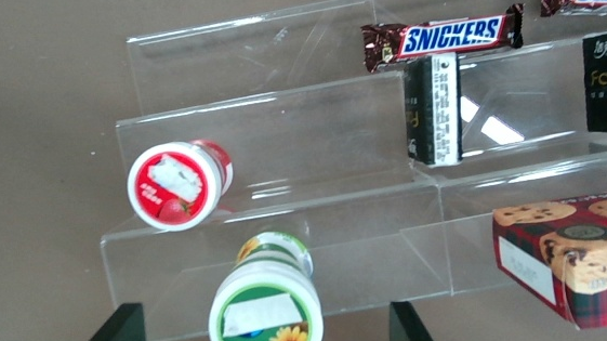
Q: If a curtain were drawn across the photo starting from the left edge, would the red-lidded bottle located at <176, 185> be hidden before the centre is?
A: Yes.
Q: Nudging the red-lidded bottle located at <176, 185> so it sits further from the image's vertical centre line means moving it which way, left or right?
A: Left.
